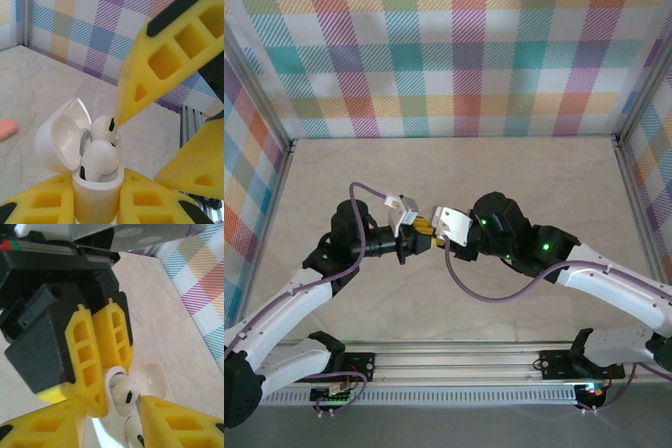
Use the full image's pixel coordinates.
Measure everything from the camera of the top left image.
Could you tell me how far apart the white charging case located at x=95, y=193 and the small salmon-pink pebble-like case located at x=2, y=128 really are? Measure in mm. Answer: 384 mm
whether the white charging case located at x=95, y=193 is farther from the viewer than the small salmon-pink pebble-like case located at x=2, y=128
(yes/no) Answer: No
The surface at x=9, y=39 or the surface at x=58, y=86, farther from camera? Answer: The surface at x=9, y=39
What's the range from the camera to the surface at x=115, y=58? Measure in mm. Answer: 741 mm
Checking: how far is the surface at x=108, y=11 from my camera right now? Measure in mm. Answer: 663 mm
Tell me the distance from the viewpoint to the surface at x=97, y=23. Measure in mm. Answer: 693 mm
Where along the depth axis is the surface at x=61, y=71, counting from the camera? Measure in mm. Answer: 675 mm
In this picture, how far from the camera is the surface at x=35, y=128? Measure in mm. Answer: 429 mm
